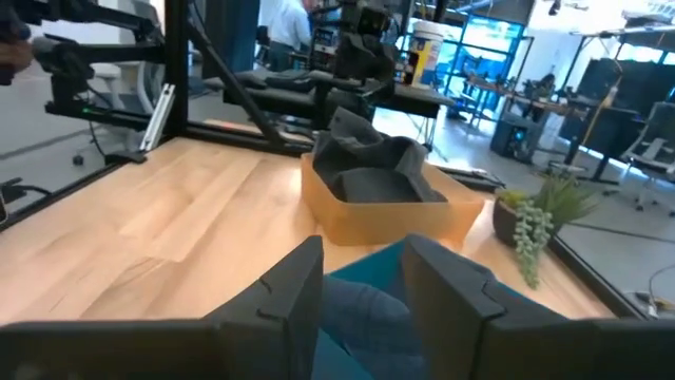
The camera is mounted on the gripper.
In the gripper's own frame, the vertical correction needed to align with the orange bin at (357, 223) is 5 inches down.
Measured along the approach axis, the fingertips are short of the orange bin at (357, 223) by 12 inches.
